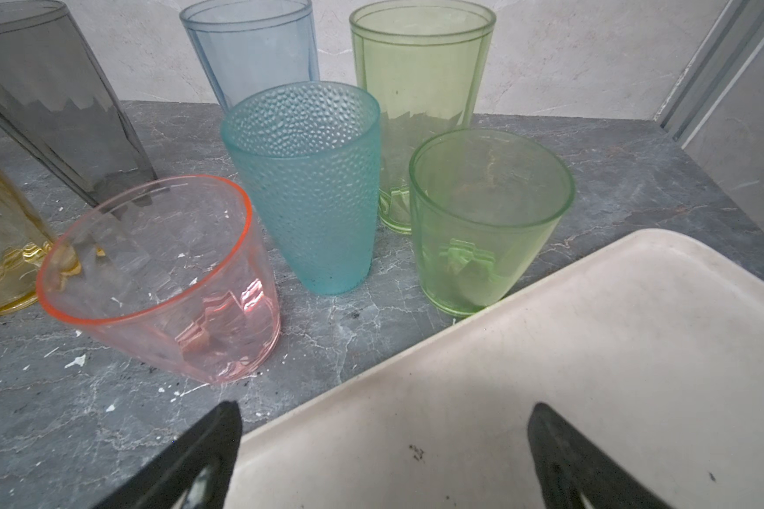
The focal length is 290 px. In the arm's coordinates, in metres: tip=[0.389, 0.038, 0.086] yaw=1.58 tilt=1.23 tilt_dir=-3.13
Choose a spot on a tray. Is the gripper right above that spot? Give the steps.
Tray: pixel (657, 343)
Going straight down, the gripper lands at: (383, 465)
Error right in the image ~ 0.176 m
Error up in the image ~ 0.058 m
Image right, in the arm's axes = (cos(yaw), sin(yaw)) = (cos(1.58), sin(1.58)) = (-0.009, 1.000)
Image up, in the arm's axes = (-sin(yaw), cos(yaw)) = (-1.000, -0.009)
Move = error right * image right + error up * image up = 0.176 * (-0.009, 1.000) + 0.058 * (-1.000, -0.009) = (-0.060, 0.175) m
Target = tip + move = (0.389, 0.038) + (-0.060, 0.175) = (0.329, 0.213) m
Distance to move = sqrt((-0.060)**2 + 0.175**2) = 0.185 m
Lined up (within 0.02 m)? 0.185 >= 0.02, so no
